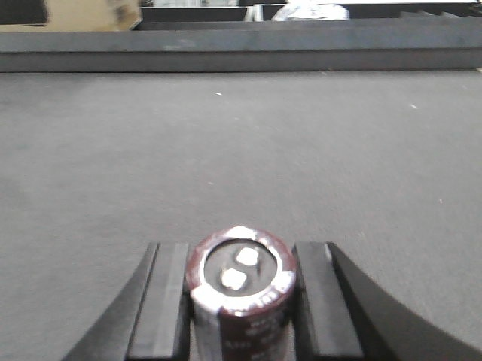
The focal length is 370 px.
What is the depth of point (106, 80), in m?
0.700
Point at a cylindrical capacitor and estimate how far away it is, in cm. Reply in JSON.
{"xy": [242, 270], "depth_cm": 9.9}
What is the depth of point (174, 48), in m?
0.711
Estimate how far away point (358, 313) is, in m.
0.078
